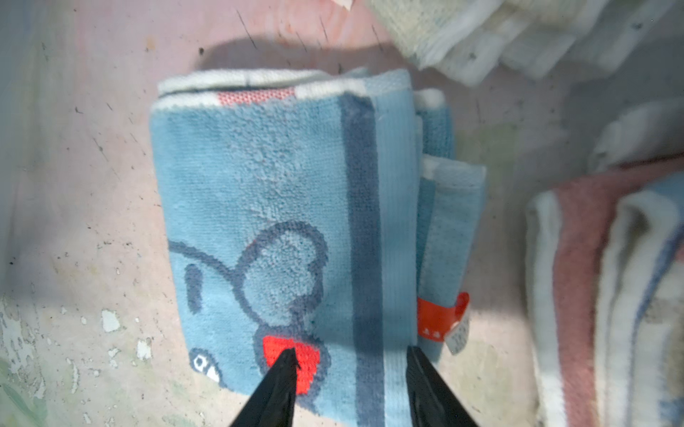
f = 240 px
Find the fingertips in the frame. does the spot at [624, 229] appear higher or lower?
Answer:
Higher
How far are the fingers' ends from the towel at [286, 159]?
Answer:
Approx. 75 millimeters
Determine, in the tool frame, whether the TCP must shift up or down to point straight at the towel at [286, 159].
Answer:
Up
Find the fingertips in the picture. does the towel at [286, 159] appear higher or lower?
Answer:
Higher
